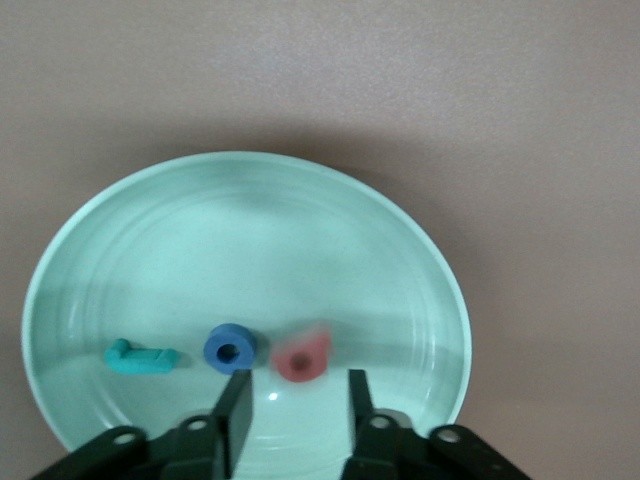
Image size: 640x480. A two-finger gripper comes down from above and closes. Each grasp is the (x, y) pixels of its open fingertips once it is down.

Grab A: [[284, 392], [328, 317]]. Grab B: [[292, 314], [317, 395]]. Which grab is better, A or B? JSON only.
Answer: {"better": "B", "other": "slips"}

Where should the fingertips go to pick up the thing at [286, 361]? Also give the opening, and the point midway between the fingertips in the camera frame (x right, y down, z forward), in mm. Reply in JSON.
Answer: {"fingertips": [[281, 326], [326, 385]], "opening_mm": 42, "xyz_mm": [-9, 57, 195]}

